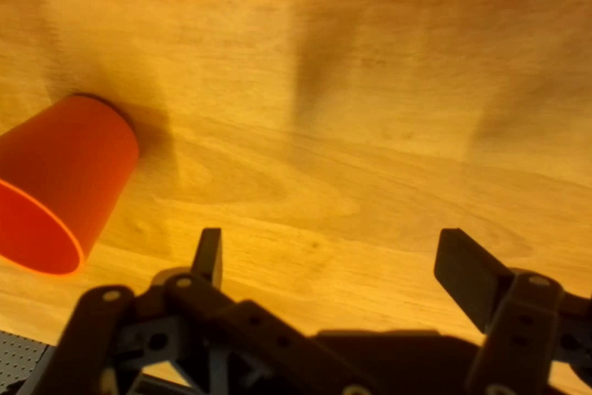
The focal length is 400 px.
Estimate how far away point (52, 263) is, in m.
0.227
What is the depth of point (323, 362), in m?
0.075
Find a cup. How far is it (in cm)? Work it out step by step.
Position in the image: (64, 164)
Endpoints: (13, 128), (90, 252)
Apparent span = sqrt((90 - 13)^2 + (252 - 128)^2) = 146 px
Actual span: about 7.6 cm
Distance = focal length * actual span / apparent span = 400 * 7.6 / 146 = 20.8 cm
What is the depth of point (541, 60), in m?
0.168
